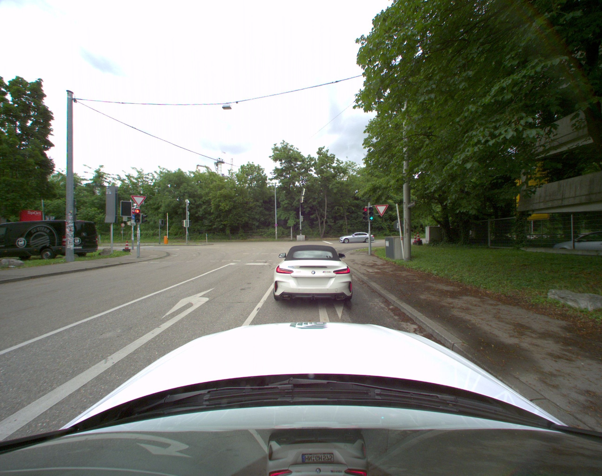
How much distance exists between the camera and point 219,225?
129ft

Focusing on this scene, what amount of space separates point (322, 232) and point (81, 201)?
166ft

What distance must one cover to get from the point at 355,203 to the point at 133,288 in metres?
38.6

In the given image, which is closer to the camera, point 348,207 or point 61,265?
point 61,265

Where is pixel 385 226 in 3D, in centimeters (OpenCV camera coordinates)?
(1457, -172, 4102)

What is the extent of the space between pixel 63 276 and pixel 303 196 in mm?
32783

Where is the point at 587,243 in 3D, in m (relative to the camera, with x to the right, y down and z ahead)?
(12.04, 0.29, 9.62)

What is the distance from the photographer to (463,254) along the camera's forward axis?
444 inches

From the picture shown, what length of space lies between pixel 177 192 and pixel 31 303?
37298mm

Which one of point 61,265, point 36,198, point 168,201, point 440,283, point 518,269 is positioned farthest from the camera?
point 168,201

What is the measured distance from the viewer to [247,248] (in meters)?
23.8

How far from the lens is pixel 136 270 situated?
33.7ft

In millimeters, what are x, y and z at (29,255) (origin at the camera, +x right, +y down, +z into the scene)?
(-16232, 1099, 13244)

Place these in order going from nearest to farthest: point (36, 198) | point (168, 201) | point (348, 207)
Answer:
1. point (36, 198)
2. point (168, 201)
3. point (348, 207)

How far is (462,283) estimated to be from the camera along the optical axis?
20.4ft

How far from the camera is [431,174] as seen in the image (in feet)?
18.9

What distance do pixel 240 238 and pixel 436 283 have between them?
36.9 metres

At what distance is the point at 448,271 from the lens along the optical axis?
7.74m

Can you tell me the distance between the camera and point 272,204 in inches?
1783

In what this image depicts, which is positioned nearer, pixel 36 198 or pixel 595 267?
pixel 595 267

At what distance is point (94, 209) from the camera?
40.8 m

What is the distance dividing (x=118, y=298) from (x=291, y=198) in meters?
41.5

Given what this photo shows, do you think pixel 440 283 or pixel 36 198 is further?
pixel 36 198
